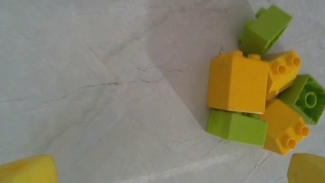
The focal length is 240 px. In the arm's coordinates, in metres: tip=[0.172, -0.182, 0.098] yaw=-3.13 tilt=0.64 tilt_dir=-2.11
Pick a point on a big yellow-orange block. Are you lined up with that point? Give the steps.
Big yellow-orange block: pixel (238, 82)
Going straight down, the gripper lands at: (130, 135)
Offset right in the image ≈ 0.068 m
Offset up in the image ≈ 0.037 m
Image right, in the arm's axes = (cos(yaw), sin(yaw)) = (cos(-3.13), sin(-3.13)) = (-1.000, -0.012)
Image up, in the arm's axes = (-sin(yaw), cos(yaw)) = (0.012, -1.000)
Move = offset right · image right + offset up · image up = 0.068 · (-1.000, -0.012) + 0.037 · (0.012, -1.000) = (-0.068, -0.038) m
Goal = tip + move = (0.172, -0.182) + (-0.068, -0.038) = (0.104, -0.220) m
Length of the move = √((-0.068)² + (-0.038)²) = 0.078 m
Lined up (within 0.02 m)? 0.078 ≥ 0.02, so no
